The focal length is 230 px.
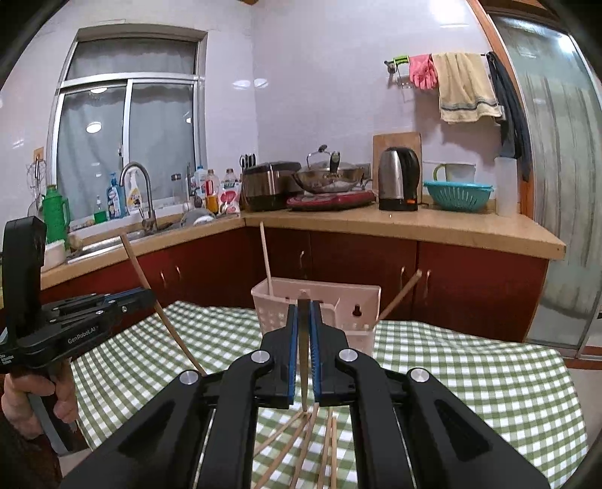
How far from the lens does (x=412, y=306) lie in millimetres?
588

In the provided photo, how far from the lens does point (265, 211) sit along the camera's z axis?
3.483 ft

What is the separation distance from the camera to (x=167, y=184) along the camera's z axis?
4.371 ft

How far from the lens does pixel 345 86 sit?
104.8cm

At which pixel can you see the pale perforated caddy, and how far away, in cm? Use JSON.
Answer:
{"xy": [358, 301], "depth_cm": 33.1}

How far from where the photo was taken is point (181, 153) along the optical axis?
1.373 metres

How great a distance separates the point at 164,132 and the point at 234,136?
1.753ft

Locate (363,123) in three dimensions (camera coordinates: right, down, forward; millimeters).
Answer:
(326, -696, 1068)

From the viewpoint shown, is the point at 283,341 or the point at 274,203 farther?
the point at 274,203

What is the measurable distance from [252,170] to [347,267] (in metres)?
0.665

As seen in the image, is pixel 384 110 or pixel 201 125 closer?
pixel 384 110

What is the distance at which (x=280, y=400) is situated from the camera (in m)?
0.066

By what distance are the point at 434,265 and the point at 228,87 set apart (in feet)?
5.798

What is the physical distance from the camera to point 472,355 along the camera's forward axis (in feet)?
1.000

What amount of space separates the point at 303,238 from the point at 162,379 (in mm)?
612

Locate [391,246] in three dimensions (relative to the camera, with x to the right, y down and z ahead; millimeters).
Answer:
(238, -19, 589)

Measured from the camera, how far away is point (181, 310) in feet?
1.911
